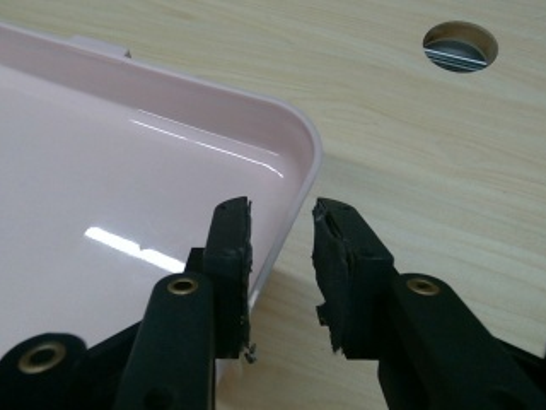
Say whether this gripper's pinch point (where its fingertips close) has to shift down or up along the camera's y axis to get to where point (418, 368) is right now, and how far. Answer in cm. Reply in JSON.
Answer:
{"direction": "down", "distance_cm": 1.7}

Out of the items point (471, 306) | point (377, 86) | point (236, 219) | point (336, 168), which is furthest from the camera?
point (377, 86)

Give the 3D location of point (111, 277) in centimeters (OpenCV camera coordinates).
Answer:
(-7.2, 3.2, 16.0)

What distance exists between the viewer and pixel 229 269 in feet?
0.245

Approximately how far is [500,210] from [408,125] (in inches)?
2.98

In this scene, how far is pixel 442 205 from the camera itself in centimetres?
22.6

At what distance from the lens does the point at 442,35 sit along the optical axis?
28.6 centimetres

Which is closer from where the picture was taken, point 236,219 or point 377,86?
point 236,219

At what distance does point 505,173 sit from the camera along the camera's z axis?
0.233 metres

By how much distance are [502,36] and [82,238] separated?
1.017ft

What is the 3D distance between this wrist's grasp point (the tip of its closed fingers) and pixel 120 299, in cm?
8.7

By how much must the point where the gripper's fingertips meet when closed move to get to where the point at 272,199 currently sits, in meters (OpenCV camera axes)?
(-0.002, -0.011, 0.062)

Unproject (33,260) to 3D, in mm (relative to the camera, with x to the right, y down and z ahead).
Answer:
(-110, 25, 162)

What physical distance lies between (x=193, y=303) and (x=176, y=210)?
11.2 centimetres

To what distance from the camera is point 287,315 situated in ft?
0.669

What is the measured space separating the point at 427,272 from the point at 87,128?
19.8 cm

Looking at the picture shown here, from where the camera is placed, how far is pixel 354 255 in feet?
0.253

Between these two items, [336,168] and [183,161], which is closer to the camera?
[183,161]

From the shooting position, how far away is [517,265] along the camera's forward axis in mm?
209

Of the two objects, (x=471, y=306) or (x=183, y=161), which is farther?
(x=471, y=306)

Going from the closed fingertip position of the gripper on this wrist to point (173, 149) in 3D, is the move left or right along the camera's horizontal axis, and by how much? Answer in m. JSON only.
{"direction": "left", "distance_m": 0.052}

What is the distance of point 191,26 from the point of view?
11.93 inches

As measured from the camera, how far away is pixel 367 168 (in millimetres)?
239

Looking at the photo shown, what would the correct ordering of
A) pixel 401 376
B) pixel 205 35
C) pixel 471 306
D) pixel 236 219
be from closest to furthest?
pixel 401 376 < pixel 236 219 < pixel 471 306 < pixel 205 35

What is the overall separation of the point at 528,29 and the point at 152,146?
281 mm

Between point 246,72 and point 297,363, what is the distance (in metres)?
0.203

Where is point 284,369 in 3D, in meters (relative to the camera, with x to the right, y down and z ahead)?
(0.006, 0.086, 0.192)
